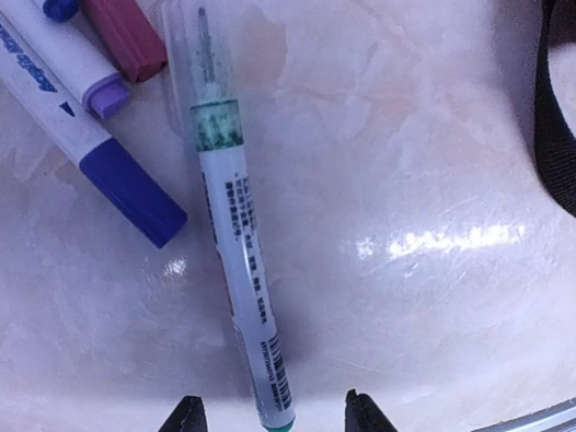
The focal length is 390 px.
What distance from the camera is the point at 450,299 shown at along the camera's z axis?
11.3 centimetres

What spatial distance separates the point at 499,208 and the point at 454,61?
46 mm

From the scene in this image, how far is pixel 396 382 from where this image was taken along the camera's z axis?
4.74 inches

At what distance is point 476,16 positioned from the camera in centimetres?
9.2

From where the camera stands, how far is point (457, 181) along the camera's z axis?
0.340 ft

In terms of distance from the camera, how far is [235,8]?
0.293 ft

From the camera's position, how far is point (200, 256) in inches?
4.16

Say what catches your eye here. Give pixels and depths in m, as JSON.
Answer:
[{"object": "green-tipped pen", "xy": [238, 231], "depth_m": 0.094}]

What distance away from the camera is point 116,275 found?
106mm

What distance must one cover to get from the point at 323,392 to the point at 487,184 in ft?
0.276

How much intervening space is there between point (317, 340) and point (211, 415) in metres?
0.047

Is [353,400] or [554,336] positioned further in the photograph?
[554,336]

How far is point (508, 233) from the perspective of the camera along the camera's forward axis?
4.28 inches

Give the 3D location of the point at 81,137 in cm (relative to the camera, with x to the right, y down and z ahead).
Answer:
(-5.2, -2.0, 8.6)

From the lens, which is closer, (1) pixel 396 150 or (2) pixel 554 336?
(1) pixel 396 150

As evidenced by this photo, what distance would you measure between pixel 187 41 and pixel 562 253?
13.6cm

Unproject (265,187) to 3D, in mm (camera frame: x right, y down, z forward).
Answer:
(-6, -7, 102)
